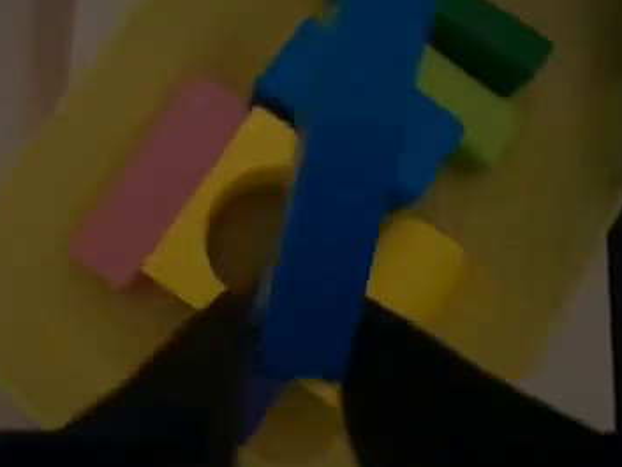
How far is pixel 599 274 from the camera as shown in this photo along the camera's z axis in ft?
0.712

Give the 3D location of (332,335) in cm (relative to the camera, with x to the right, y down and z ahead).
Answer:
(0.3, 1.5, 8.6)

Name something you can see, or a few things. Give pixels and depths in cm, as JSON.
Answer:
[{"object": "yellow tray", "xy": [27, 305], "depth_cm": 18.3}, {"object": "long blue block", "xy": [340, 164], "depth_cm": 8.5}]

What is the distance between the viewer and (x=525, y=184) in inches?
8.24

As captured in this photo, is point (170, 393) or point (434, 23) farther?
point (434, 23)

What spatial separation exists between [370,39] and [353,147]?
16mm

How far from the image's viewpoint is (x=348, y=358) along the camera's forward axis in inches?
3.39

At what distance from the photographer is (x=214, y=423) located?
0.065m

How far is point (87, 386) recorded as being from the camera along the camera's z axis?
7.14 inches

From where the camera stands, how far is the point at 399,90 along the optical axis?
85 millimetres

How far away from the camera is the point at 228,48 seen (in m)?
0.205

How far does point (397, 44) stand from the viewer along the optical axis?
0.275 feet

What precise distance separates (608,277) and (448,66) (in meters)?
0.096

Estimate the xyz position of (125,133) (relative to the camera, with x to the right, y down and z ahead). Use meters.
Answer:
(-0.065, -0.035, 0.193)

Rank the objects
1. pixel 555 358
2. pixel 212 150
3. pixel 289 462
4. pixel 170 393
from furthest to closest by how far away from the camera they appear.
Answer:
pixel 555 358, pixel 289 462, pixel 212 150, pixel 170 393

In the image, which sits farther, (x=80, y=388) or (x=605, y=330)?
(x=605, y=330)

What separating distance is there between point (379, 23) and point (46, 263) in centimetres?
14.8

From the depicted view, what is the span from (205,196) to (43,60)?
0.289ft
